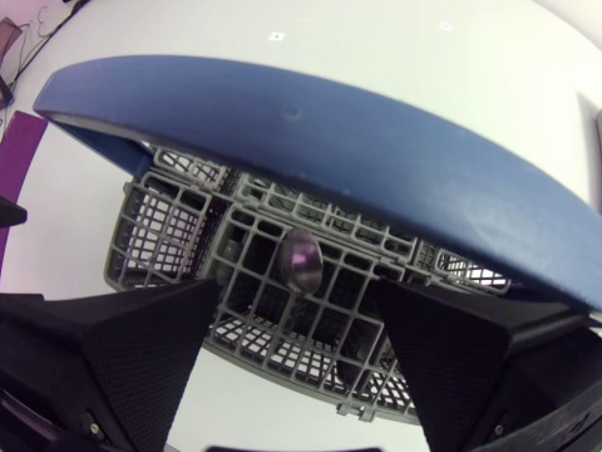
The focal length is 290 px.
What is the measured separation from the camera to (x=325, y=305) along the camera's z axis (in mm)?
125

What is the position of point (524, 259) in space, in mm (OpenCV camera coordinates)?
(30, 5, 29)

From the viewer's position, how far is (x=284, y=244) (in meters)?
0.119

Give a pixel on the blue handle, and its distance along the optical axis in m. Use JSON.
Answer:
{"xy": [349, 163], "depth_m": 0.033}

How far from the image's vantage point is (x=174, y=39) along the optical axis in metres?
0.322

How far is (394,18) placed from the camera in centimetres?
29.2

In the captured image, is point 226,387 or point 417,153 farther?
point 226,387

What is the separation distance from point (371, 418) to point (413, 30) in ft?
1.318

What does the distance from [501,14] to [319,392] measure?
1.833 ft

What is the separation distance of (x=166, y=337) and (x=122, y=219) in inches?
4.37

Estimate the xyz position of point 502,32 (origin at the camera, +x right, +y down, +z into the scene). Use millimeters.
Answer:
(310, -290, 276)

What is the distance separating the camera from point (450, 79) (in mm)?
268

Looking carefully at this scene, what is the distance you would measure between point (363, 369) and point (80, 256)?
34.0 centimetres

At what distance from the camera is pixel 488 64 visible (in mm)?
267

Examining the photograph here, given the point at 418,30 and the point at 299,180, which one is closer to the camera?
the point at 299,180

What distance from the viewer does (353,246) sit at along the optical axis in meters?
0.129

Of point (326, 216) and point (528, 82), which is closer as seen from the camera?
point (326, 216)

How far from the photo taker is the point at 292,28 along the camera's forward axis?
11.86 inches
